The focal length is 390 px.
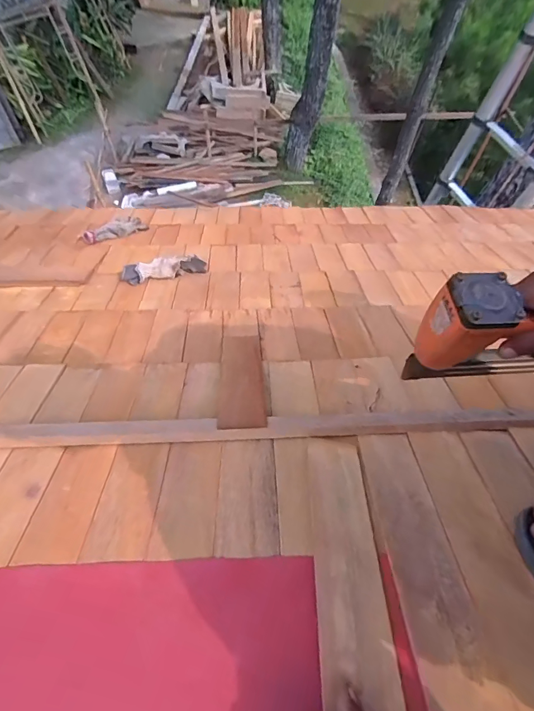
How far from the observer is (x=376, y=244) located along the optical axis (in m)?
1.251

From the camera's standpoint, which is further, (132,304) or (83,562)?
(132,304)

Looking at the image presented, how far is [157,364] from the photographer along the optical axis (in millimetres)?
759

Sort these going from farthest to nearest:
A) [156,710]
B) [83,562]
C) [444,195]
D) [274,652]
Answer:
1. [444,195]
2. [83,562]
3. [274,652]
4. [156,710]

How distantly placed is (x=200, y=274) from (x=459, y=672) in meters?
0.945

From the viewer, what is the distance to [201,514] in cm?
51.0

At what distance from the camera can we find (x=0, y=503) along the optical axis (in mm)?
528

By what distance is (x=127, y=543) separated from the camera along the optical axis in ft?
1.573

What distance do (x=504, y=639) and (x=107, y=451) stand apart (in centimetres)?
53.8

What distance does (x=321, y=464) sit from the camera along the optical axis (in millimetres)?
563

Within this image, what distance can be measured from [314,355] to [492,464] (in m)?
0.361

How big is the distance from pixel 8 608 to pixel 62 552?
7.0 centimetres

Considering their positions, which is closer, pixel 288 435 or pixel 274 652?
pixel 274 652

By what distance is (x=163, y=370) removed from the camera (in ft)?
2.449

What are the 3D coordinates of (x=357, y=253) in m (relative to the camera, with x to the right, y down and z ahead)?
(0.277, -0.313, 1.190)

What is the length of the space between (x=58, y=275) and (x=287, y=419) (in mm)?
776

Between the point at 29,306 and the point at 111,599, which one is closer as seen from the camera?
the point at 111,599

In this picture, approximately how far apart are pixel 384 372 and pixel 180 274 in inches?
23.94

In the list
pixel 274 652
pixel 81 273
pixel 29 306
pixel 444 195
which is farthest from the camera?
pixel 444 195

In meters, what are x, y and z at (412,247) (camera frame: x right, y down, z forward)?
(0.464, -0.345, 1.237)

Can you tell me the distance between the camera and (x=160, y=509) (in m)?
0.512

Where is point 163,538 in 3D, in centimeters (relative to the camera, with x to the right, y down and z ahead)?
(-12.9, 22.8, 48.3)

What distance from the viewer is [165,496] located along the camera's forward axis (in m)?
0.526
